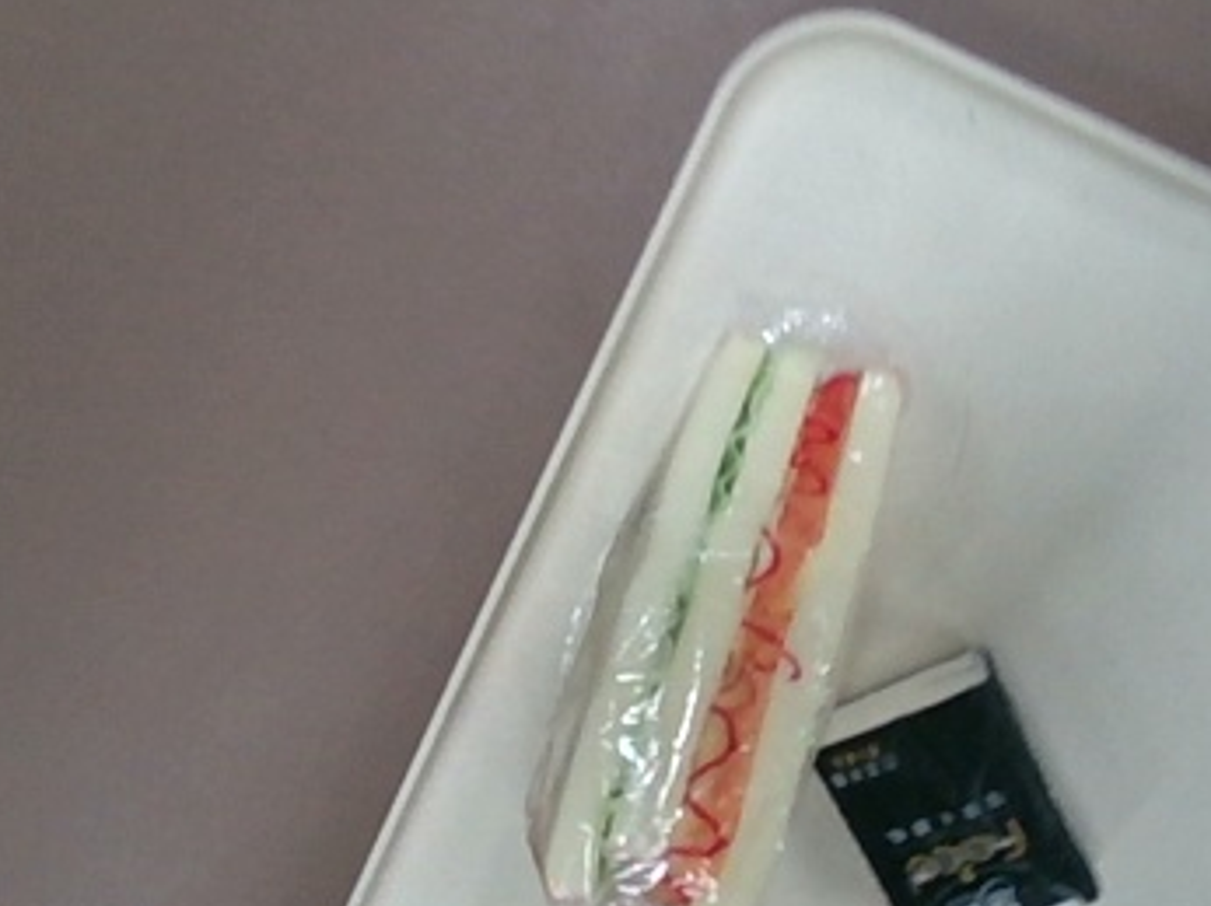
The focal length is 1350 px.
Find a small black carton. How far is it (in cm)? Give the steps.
Pixel: (953, 806)
Edge pixels: (865, 852), (1037, 768)
Apparent size = sqrt((1037 - 865)**2 + (852 - 768)**2) = 191 px
True size ~ 5.0 cm
Distance from the camera = focal length * true size / apparent size = 1350 * 5.0 / 191 = 35.3 cm
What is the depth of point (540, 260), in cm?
35.1
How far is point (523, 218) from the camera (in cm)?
34.8
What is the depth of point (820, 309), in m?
0.345
